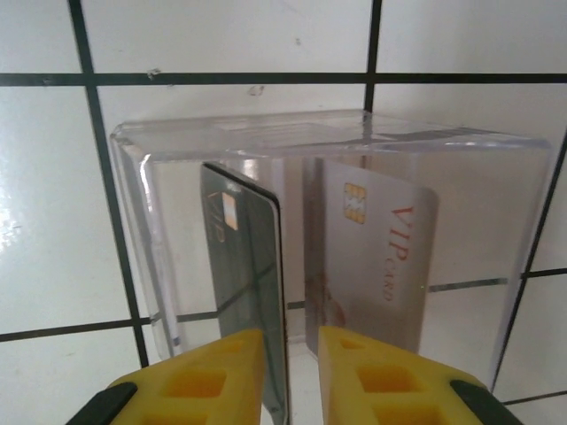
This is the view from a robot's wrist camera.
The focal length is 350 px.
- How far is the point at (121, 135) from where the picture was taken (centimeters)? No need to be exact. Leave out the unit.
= 12
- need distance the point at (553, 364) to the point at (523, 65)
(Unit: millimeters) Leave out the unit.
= 190
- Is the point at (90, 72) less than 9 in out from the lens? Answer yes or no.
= Yes.
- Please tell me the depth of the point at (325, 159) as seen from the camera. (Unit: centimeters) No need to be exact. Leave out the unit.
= 11
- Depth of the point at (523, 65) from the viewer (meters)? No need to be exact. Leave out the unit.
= 0.14
